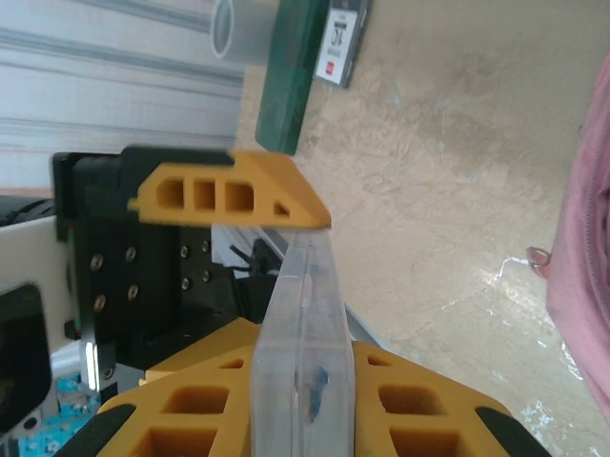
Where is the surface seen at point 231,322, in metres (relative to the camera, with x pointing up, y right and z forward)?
(-0.045, -0.036, 0.178)

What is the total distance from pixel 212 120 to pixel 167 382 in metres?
0.624

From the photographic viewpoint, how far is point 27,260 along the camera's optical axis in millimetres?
130

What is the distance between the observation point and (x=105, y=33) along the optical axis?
50.6 centimetres

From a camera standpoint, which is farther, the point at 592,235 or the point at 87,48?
the point at 87,48

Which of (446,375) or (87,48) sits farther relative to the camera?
(87,48)

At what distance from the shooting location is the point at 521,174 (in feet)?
0.795

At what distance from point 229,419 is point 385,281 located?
308 millimetres

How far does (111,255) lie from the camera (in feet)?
0.450

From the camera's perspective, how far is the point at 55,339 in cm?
14.2

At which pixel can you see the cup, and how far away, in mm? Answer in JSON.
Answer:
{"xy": [229, 29], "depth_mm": 467}

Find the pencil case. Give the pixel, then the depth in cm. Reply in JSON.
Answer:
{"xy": [303, 314], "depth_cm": 7.6}

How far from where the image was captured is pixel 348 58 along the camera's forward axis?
0.364m

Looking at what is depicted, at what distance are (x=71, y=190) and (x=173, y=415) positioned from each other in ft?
0.355

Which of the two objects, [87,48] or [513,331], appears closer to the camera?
[513,331]

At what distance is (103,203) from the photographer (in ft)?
0.424

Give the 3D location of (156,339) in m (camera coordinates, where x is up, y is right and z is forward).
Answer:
(-0.047, -0.063, 0.157)

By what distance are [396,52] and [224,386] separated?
0.328 meters

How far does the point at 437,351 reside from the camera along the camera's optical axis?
0.309m
